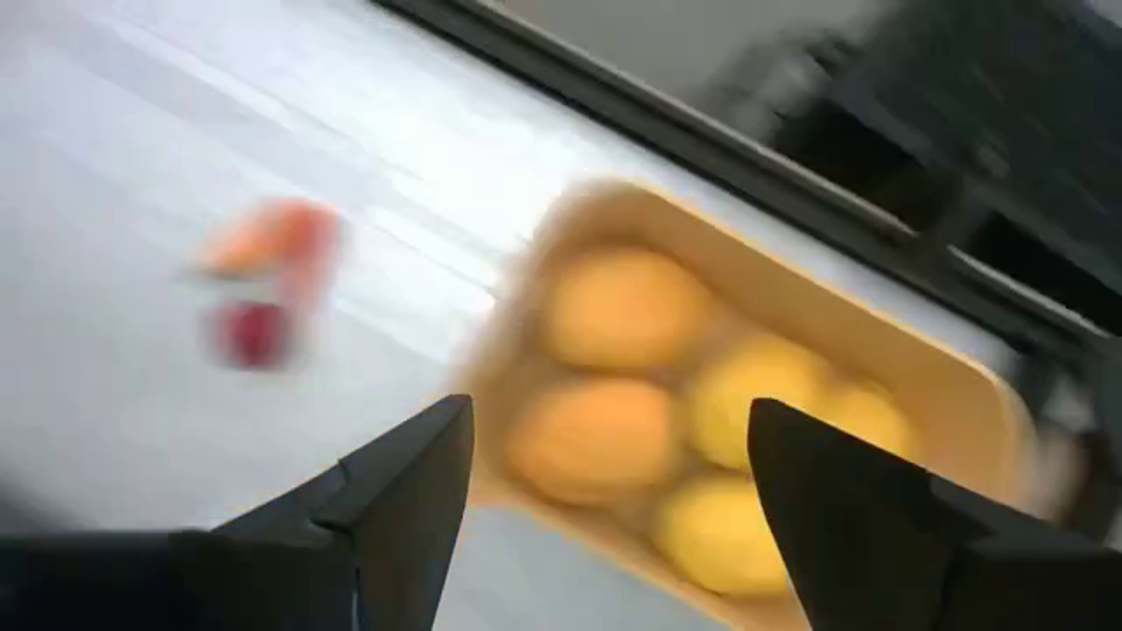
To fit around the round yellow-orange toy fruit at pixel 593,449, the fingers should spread 2.9 in.
